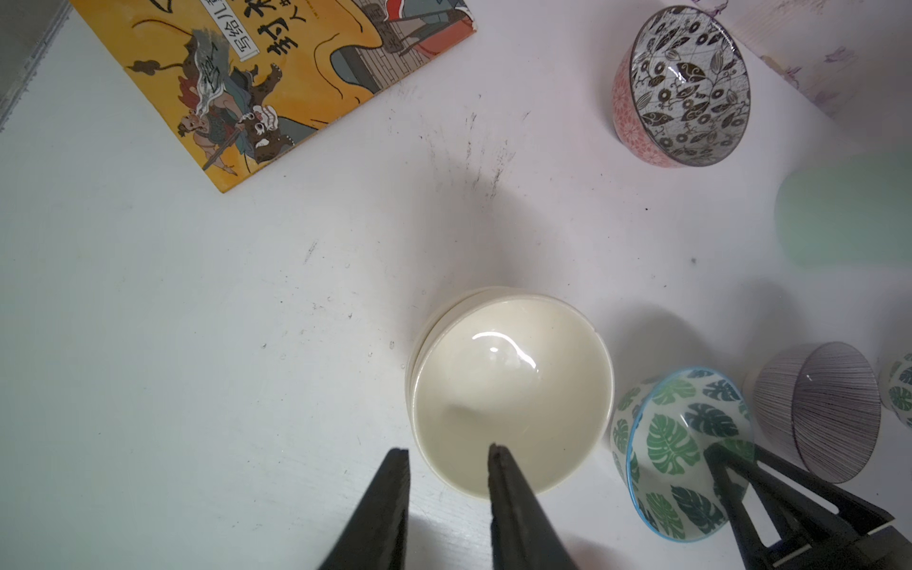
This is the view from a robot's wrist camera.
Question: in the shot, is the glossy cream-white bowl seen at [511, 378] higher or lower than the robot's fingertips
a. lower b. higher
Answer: b

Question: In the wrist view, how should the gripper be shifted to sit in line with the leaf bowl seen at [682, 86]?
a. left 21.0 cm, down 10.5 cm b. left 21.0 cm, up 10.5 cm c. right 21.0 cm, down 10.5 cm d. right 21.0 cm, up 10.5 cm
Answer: d

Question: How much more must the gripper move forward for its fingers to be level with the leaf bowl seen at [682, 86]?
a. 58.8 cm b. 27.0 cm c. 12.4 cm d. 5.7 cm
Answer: b

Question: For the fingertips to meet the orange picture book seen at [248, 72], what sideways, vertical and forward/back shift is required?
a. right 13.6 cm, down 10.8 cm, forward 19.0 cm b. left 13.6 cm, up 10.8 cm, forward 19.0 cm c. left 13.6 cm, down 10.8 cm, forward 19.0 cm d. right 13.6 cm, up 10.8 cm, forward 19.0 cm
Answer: b

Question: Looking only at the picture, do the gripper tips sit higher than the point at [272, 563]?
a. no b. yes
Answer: b

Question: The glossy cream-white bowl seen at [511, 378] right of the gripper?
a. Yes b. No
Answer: a

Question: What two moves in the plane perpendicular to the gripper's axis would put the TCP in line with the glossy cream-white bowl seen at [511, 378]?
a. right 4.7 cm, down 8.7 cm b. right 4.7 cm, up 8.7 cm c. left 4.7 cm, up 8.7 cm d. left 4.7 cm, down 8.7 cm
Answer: a

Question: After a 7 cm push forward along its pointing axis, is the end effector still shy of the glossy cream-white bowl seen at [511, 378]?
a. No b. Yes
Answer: b

